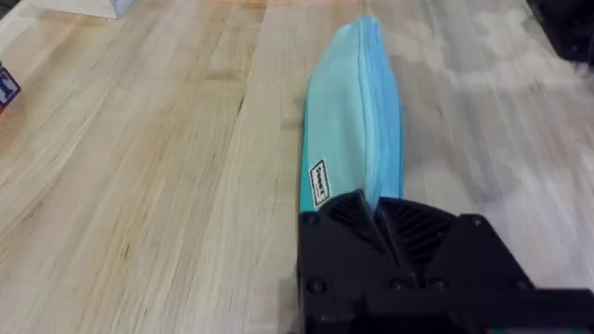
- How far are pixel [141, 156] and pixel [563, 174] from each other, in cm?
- 39.6 cm.
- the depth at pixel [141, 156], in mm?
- 308 mm.
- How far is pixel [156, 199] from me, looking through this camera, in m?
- 0.284 m.
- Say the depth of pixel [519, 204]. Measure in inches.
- 11.8 in.
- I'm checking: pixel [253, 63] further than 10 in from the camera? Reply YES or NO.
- YES.
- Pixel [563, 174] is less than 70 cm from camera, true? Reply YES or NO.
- YES.
